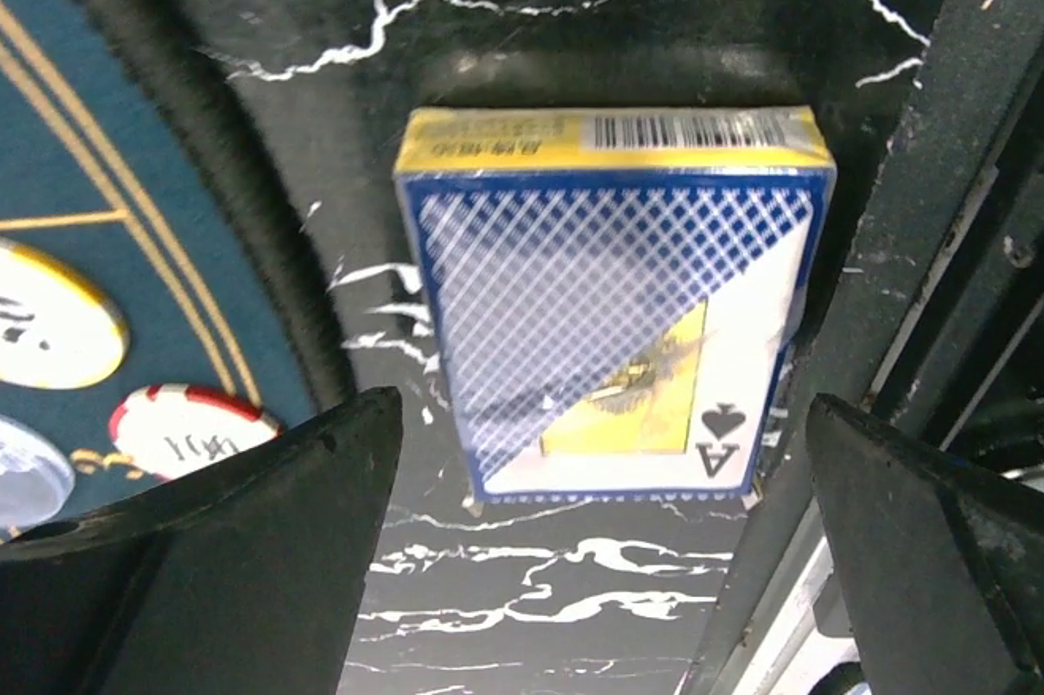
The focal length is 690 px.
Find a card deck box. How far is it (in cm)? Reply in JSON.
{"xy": [610, 307], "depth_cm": 11.8}
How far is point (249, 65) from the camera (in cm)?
10.8
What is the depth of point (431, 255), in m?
0.109
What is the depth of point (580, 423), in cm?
14.0
